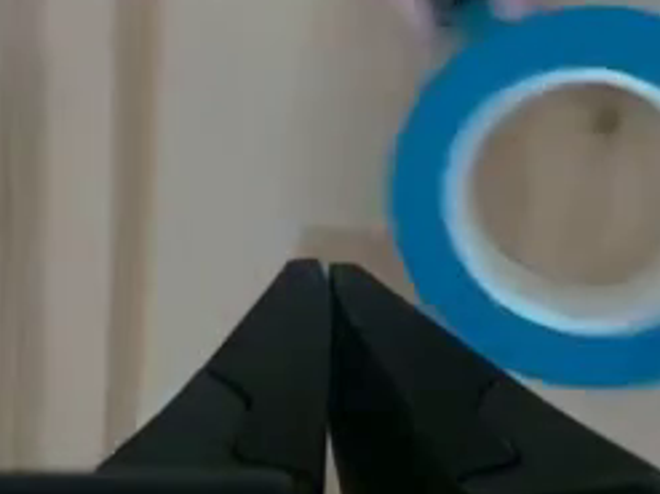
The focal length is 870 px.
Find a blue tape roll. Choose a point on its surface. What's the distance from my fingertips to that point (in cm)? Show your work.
Where the fingertips would meet: at (325, 297), depth ≈ 10.9 cm
Blue tape roll: at (591, 46), depth ≈ 13.2 cm
Forward = object depth − fingertip depth = 13.2 − 10.9 = 2.3 cm
Right of the fingertips ≈ 4.3 cm
Down from the fingertips ≈ -3.4 cm
Total distance = √(forward² + right² + down²) = √(2.3² + 4.3² + (-3.4)²) = 5.9 cm
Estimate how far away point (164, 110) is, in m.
0.18
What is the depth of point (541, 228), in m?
0.16
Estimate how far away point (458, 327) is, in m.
0.14
